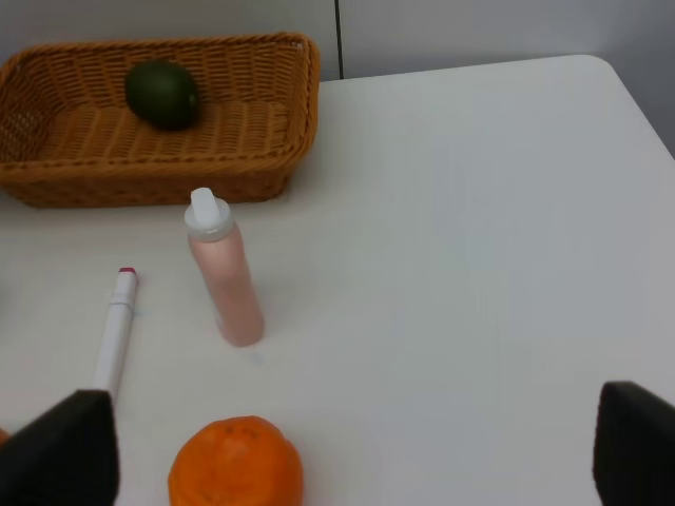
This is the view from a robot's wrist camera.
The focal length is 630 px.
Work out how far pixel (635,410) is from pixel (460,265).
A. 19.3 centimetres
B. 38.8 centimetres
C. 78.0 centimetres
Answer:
B
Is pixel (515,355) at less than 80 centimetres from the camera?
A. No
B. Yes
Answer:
B
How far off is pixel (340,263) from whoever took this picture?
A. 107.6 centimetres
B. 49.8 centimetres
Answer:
B
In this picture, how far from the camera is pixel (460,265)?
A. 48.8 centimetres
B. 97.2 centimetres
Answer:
A
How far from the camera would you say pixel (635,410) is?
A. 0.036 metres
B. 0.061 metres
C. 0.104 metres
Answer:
C
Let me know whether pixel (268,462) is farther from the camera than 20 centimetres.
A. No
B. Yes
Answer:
B
